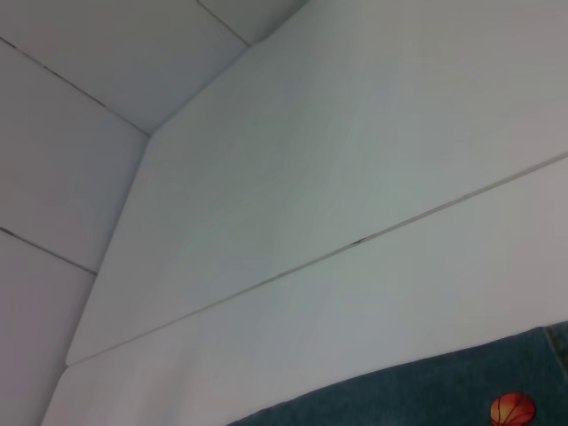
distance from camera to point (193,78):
1114 millimeters
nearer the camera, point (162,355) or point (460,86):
point (460,86)
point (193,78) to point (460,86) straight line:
716 millimeters
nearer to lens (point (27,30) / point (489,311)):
point (489,311)
